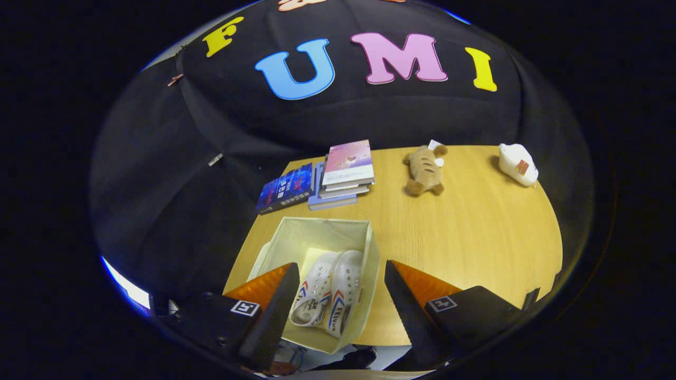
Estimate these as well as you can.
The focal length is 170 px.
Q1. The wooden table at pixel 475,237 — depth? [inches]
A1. 13.2 in

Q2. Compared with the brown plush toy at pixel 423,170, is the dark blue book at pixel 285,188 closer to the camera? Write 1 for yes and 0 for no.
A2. 0

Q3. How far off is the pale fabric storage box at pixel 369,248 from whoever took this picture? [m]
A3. 0.261 m

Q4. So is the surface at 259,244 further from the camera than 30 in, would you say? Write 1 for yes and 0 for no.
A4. 0

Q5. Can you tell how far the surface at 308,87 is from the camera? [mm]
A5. 560 mm

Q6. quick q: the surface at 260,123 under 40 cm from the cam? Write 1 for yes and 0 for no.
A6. 0

